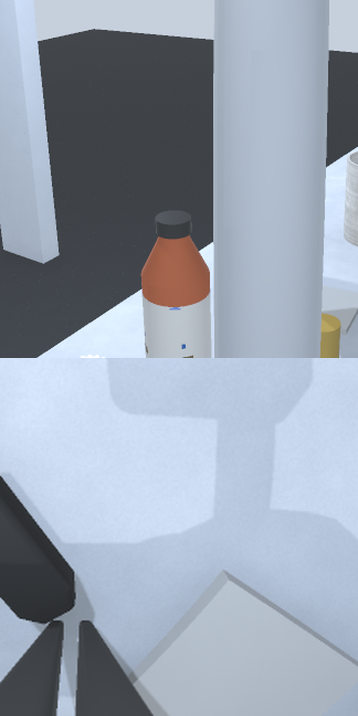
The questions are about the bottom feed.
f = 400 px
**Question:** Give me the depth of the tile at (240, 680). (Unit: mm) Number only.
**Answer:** 128

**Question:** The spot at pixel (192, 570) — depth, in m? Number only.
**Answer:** 0.12

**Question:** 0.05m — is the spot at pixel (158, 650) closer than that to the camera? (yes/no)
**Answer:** no

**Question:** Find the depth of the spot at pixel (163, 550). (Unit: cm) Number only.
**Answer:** 11

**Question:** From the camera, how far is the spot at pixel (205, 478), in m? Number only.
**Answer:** 0.10

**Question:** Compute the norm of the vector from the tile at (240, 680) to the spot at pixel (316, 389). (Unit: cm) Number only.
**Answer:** 9

